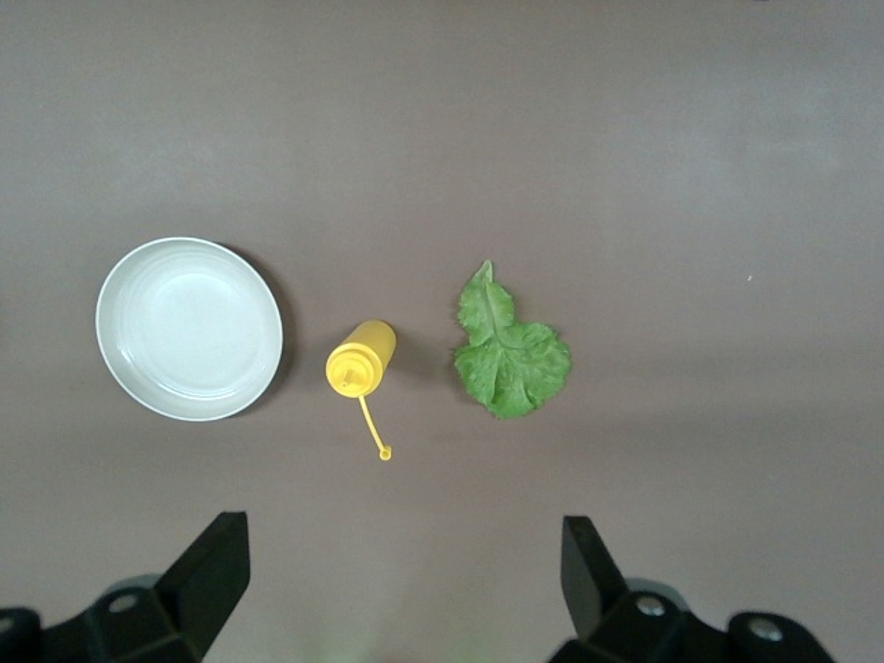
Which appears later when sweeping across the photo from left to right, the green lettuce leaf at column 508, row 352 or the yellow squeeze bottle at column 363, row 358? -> The green lettuce leaf
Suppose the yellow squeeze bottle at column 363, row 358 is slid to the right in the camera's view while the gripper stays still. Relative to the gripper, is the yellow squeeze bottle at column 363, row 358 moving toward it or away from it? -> Toward it
